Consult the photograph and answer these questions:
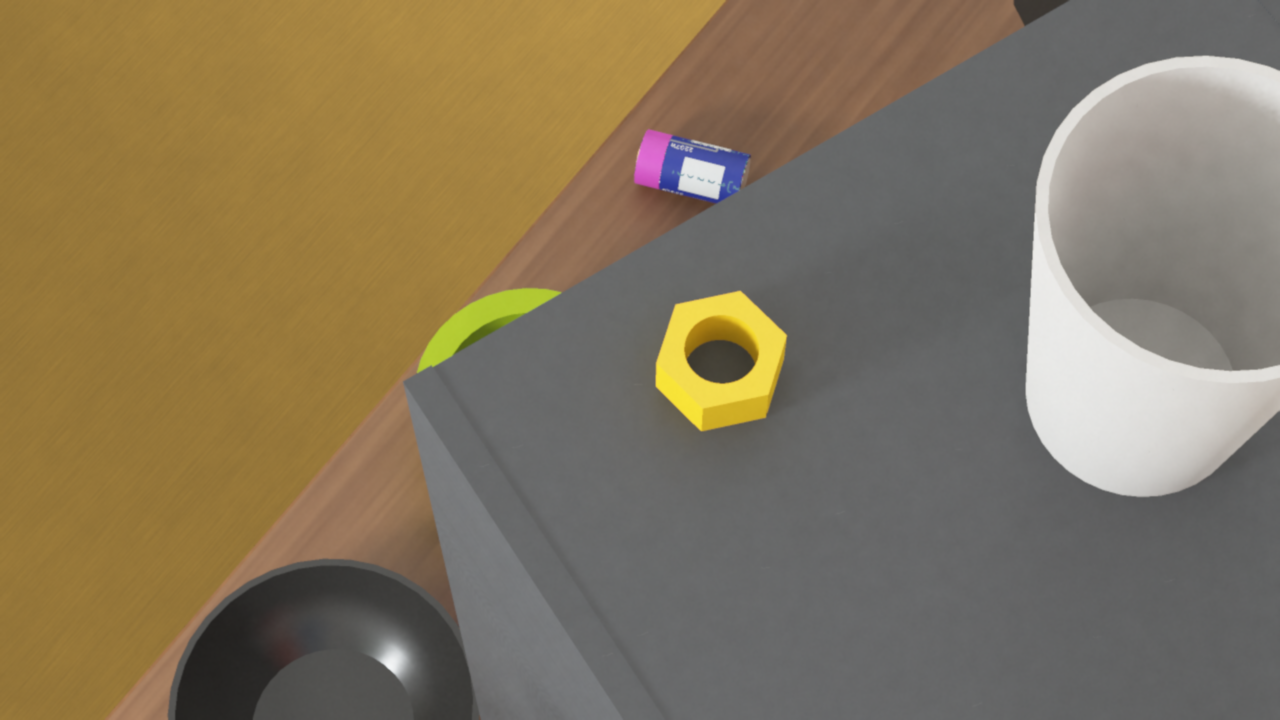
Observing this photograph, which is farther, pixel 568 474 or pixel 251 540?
pixel 251 540

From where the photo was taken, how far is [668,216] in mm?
1177

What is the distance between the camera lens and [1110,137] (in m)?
0.632

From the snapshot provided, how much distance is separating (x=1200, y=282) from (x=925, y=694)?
13.8 centimetres

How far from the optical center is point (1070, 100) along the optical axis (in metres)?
0.740

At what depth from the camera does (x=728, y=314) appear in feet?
2.277

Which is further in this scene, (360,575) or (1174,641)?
(360,575)

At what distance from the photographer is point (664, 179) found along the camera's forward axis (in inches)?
45.84

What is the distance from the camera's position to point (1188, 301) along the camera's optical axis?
703 millimetres

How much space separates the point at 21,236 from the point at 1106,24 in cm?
147.9

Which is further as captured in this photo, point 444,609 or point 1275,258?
point 444,609

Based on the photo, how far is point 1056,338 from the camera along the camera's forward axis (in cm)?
62.1

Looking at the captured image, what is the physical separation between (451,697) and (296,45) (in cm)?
118.0

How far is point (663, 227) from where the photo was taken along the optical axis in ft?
3.855

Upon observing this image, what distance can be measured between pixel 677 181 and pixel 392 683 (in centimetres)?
26.8

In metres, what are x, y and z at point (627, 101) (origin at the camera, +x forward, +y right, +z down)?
(2.126, -0.011, -0.220)

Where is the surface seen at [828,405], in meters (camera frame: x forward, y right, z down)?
(0.701, 0.053, 0.013)
